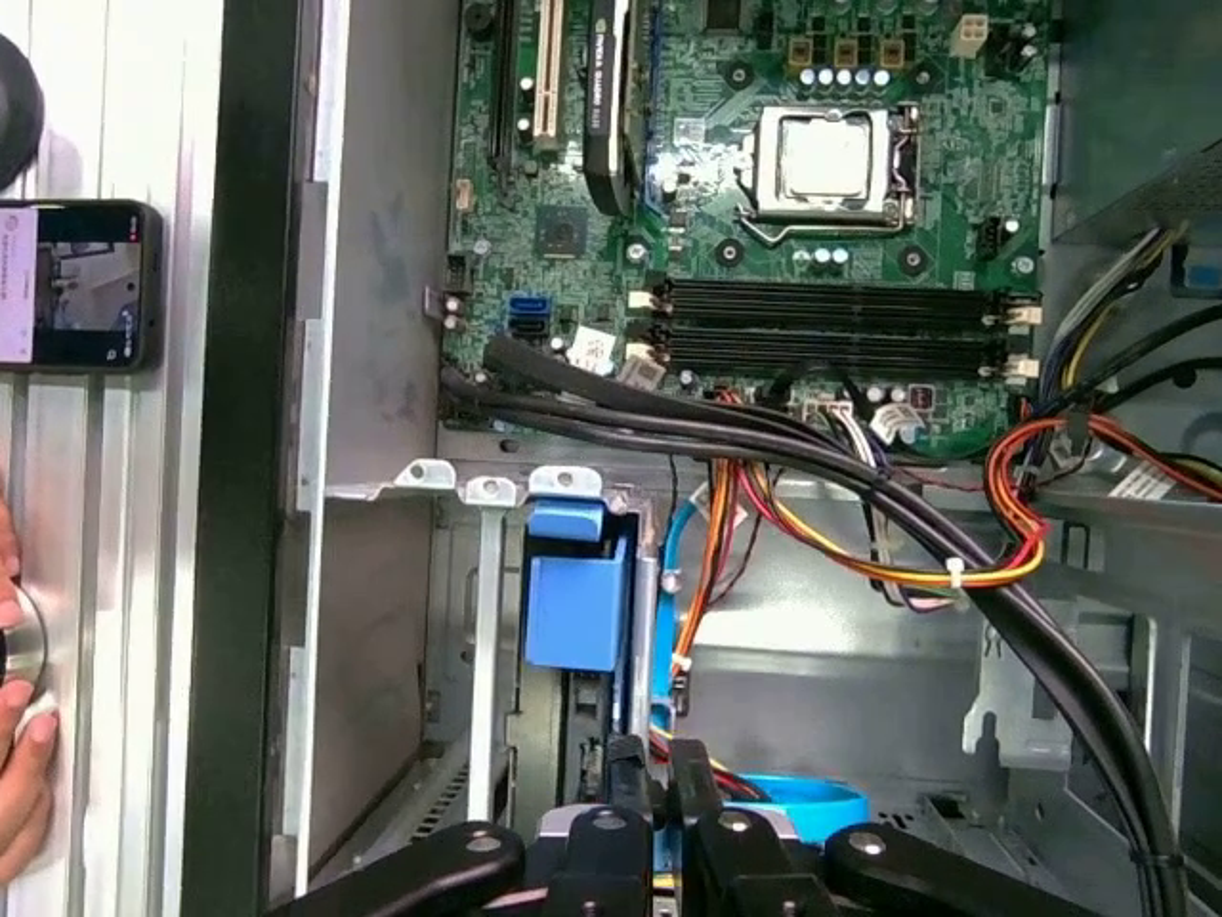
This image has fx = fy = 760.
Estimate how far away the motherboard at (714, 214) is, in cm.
31.6
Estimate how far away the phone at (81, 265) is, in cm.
35.3
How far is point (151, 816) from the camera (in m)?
0.36
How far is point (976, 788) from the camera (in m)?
0.33
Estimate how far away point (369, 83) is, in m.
0.24
